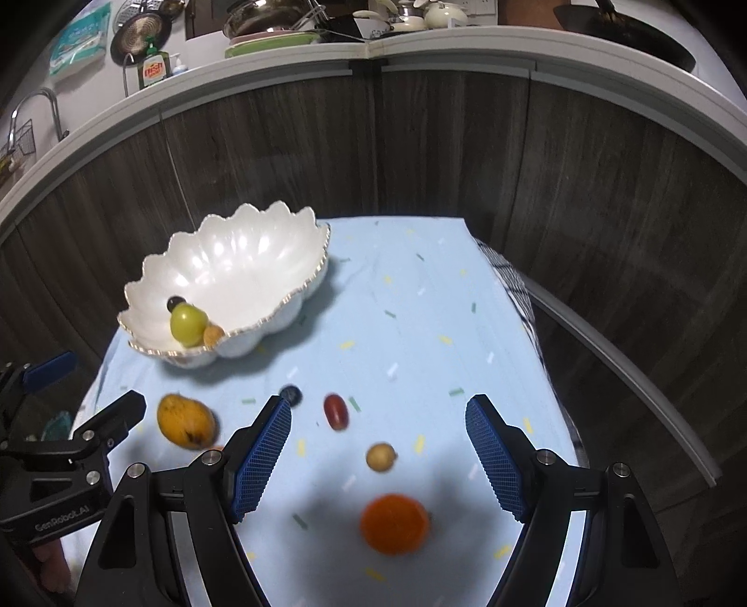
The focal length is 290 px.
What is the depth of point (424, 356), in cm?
27.3
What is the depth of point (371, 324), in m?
0.31
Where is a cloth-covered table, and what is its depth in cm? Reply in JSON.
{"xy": [420, 304], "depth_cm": 32.1}
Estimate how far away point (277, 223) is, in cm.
38.3
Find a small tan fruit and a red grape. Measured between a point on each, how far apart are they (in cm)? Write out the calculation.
Small tan fruit: pixel (381, 457), depth ≈ 19.2 cm
Red grape: pixel (336, 411), depth ≈ 22.5 cm
Difference in the image plane ≈ 4.4 cm
Depth difference = 22.5 - 19.2 = 3.3 cm
Straight-line distance = √(difference in the image plane² + depth difference²) = √(4.4² + 3.3²) = 5.5 cm
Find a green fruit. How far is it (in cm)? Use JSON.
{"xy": [187, 324], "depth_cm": 25.8}
